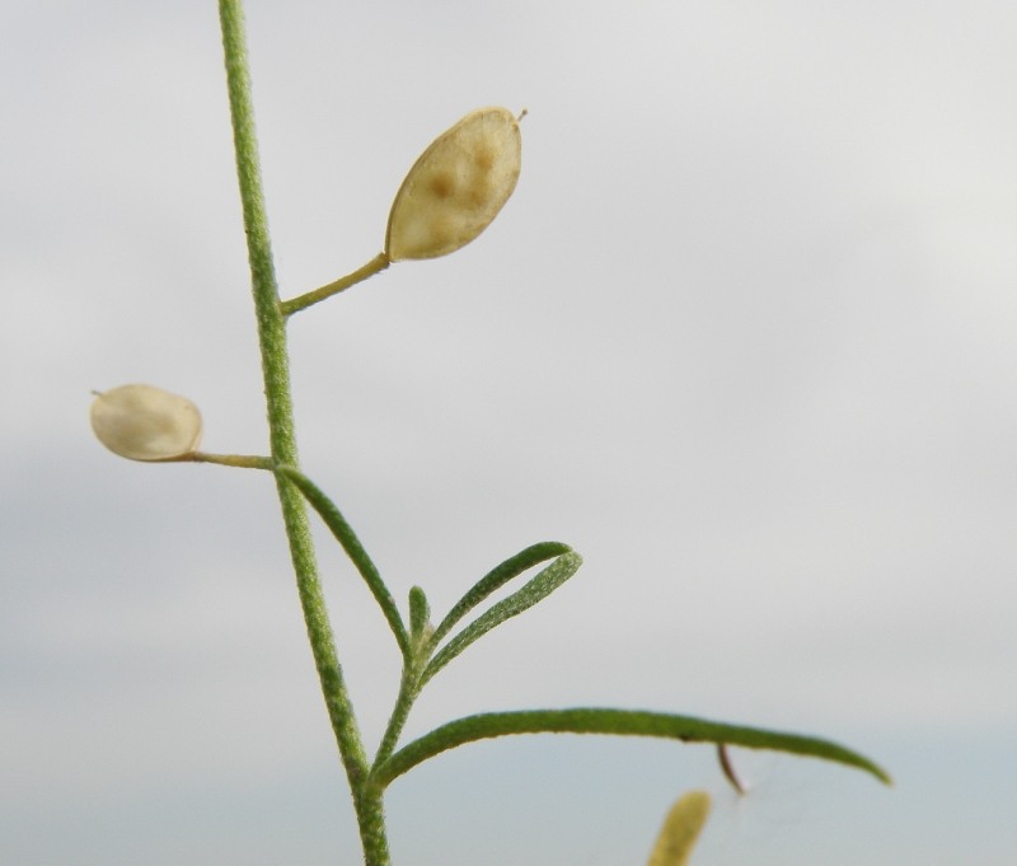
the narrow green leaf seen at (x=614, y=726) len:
0.015 metres
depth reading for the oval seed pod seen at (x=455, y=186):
0.068 metres
